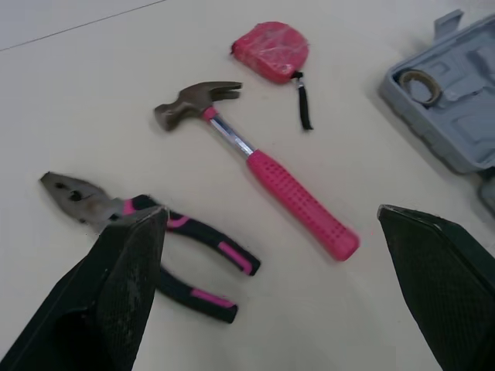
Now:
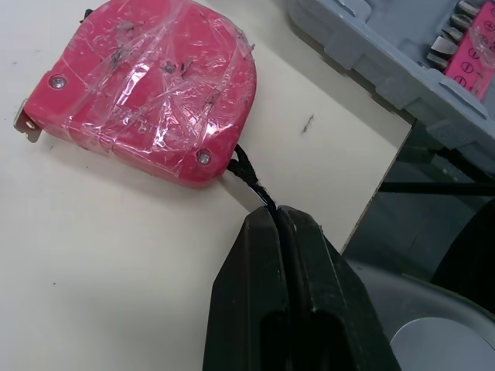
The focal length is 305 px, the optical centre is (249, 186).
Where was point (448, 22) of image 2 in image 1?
out of view
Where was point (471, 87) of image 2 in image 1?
out of view
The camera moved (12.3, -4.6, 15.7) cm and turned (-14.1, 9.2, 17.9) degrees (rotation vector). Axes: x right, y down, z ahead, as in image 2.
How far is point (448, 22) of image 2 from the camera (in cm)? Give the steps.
Match in image 1: out of view, so can't triangulate
Estimated depth ≈ 13.1 cm
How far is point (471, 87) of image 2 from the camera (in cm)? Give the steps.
Match in image 1: out of view, so can't triangulate
Estimated depth ≈ 11.3 cm
